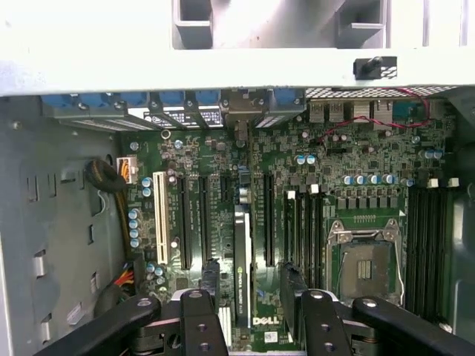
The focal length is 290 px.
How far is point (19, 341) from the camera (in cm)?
14.5
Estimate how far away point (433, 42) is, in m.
0.294
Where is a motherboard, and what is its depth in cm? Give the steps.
Location: (310, 193)
Edge pixels: (129, 240), (410, 216)
Size in pixels = sqrt((410 - 129)**2 + (240 - 216)**2) = 282 px
Physical size ~ 27.5 cm
Distance = focal length * physical size / size in pixels = 290 * 27.5 / 282 = 28.3 cm
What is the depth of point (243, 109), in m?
0.169
